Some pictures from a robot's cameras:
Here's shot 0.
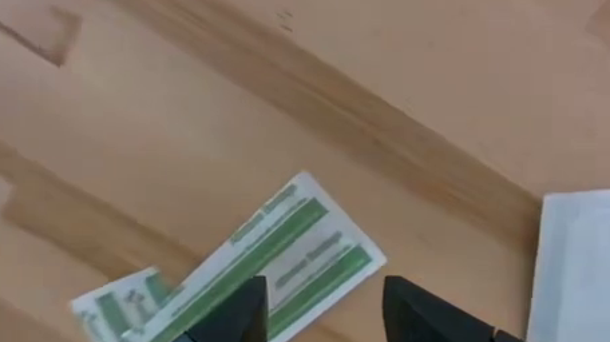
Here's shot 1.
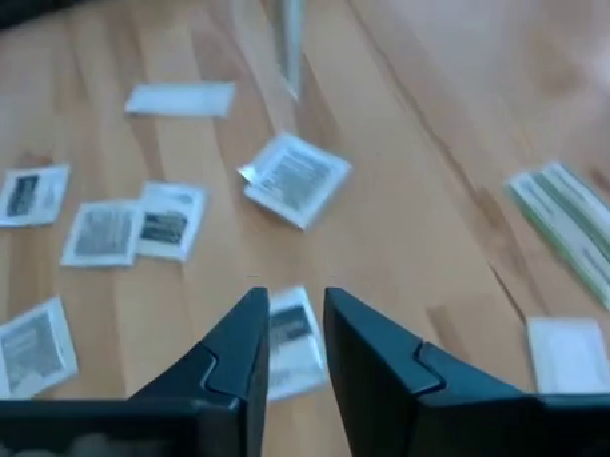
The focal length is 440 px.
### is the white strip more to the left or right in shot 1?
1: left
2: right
2

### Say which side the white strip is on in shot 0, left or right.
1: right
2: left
1

